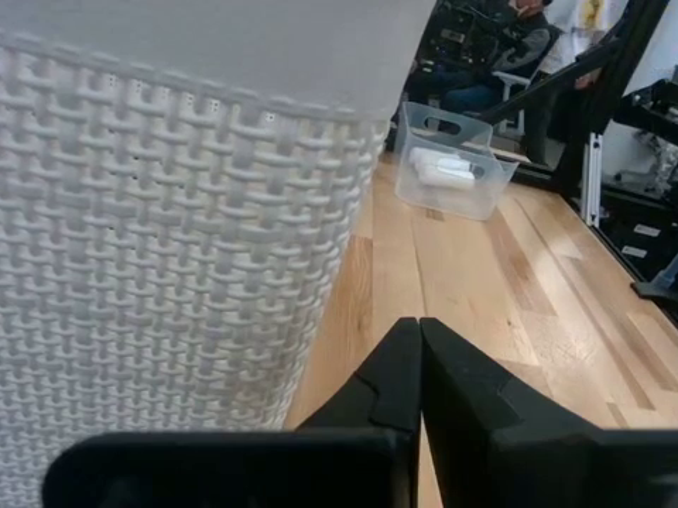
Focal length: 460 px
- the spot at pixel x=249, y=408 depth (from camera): 116 millimeters
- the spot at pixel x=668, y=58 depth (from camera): 5048 millimeters
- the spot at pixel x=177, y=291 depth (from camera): 93 millimeters
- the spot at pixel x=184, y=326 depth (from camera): 98 millimeters
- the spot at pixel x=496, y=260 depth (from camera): 484 millimeters
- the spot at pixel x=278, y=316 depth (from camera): 99 millimeters
